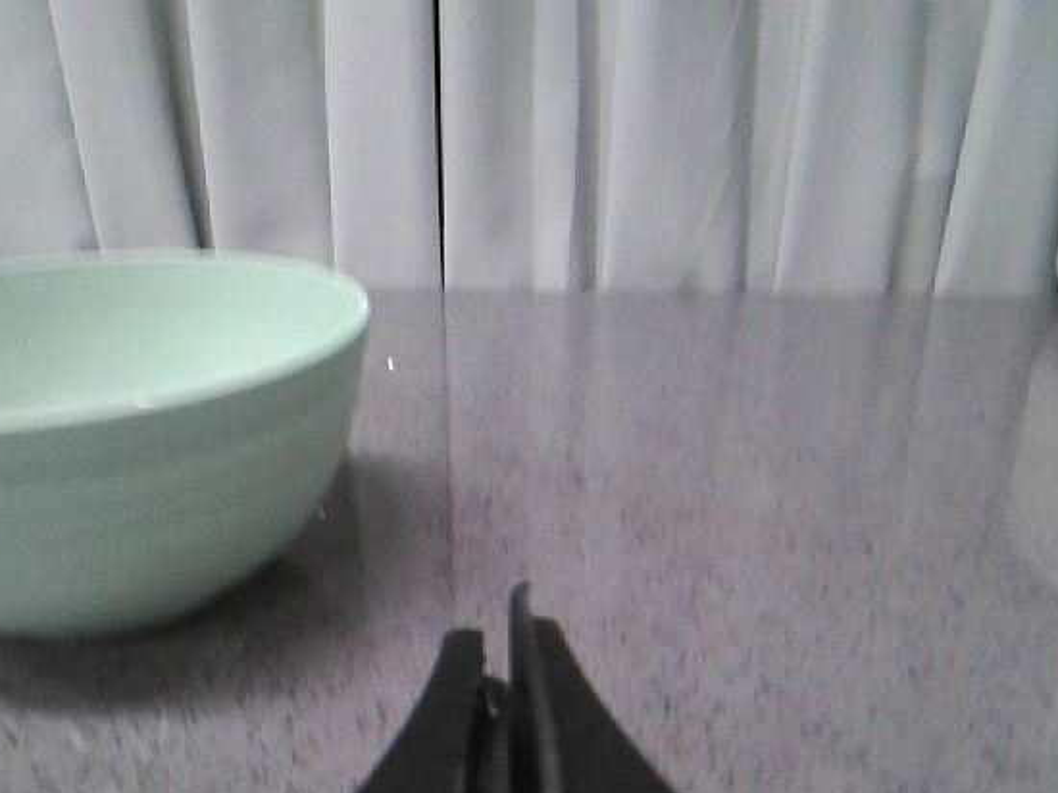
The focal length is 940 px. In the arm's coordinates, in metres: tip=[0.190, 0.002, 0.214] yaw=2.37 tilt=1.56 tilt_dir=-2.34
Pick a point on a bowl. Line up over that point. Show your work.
Bowl: pixel (114, 428)
Going straight down, the gripper lands: below the image
Error right in the image ≈ -0.098 m
Error up in the image ≈ 0.127 m
Image right, in the arm's axes = (cos(yaw), sin(yaw)) = (cos(2.37), sin(2.37)) = (-0.717, 0.697)
Image up, in the arm's axes = (-sin(yaw), cos(yaw)) = (-0.697, -0.717)
Move = error right × image right + error up × image up = -0.098 × (-0.717, 0.697) + 0.127 × (-0.697, -0.717) = (-0.018, -0.159) m
Target = tip + move = (0.190, 0.002) + (-0.018, -0.159) = (0.172, -0.157) m
Length of the move = √((-0.018)² + (-0.159)²) = 0.160 m
Lined up to begin with (within 0.02 m)? 0.160 ≥ 0.02, so no
